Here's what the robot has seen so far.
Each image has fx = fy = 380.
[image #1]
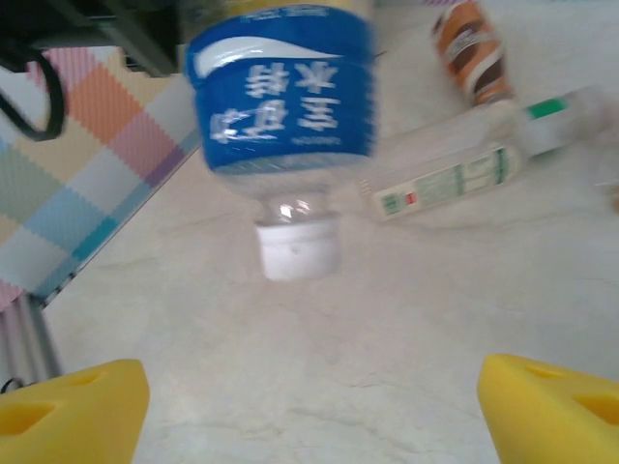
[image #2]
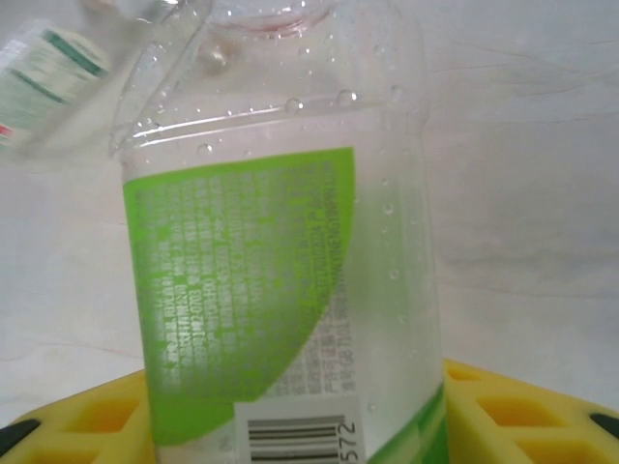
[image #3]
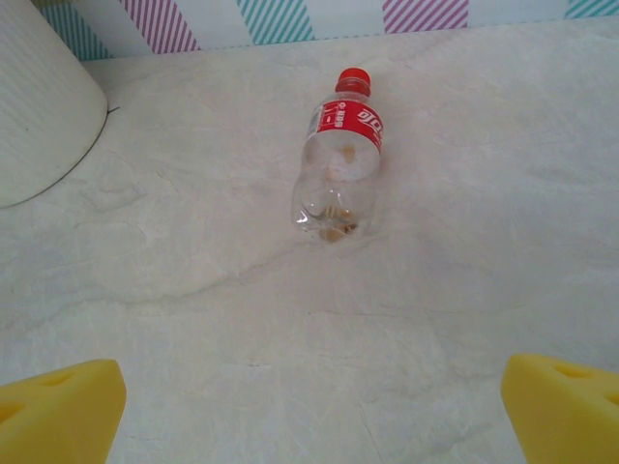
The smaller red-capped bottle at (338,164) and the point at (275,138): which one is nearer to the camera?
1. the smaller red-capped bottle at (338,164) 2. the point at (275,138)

1

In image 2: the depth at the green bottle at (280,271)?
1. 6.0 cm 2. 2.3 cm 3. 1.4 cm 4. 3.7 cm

1

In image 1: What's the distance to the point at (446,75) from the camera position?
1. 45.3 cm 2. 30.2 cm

1

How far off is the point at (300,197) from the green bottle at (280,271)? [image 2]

1.2 cm.

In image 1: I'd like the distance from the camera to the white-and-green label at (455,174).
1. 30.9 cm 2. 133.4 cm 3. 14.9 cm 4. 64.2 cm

1

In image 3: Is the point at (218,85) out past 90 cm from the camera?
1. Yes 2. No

2

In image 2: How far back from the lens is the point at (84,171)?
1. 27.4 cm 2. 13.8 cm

1

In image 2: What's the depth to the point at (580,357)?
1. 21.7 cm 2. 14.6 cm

2

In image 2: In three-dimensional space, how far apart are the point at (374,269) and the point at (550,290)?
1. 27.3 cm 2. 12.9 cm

2

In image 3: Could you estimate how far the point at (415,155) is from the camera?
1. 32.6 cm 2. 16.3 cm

1

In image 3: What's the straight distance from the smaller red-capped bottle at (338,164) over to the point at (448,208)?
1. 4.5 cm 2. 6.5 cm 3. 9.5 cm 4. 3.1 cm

3

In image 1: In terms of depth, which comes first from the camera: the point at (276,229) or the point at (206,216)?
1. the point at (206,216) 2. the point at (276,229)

2

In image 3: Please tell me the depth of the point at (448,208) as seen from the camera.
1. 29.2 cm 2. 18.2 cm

1

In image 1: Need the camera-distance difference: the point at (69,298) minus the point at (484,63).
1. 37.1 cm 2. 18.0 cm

2

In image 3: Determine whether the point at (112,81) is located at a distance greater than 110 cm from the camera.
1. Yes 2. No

2

